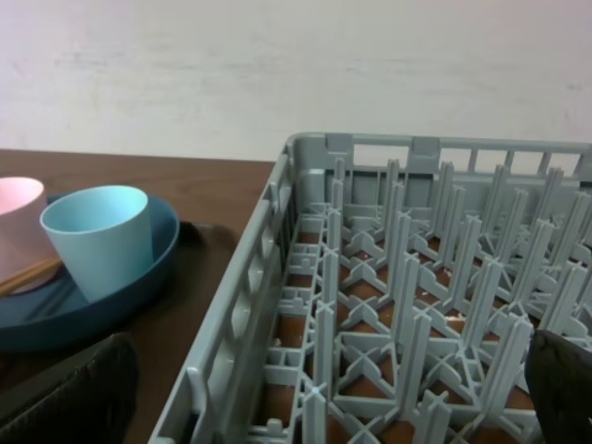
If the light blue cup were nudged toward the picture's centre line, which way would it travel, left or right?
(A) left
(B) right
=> B
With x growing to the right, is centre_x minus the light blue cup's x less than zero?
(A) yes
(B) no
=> B
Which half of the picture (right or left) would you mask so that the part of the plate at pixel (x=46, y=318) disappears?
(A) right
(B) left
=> B
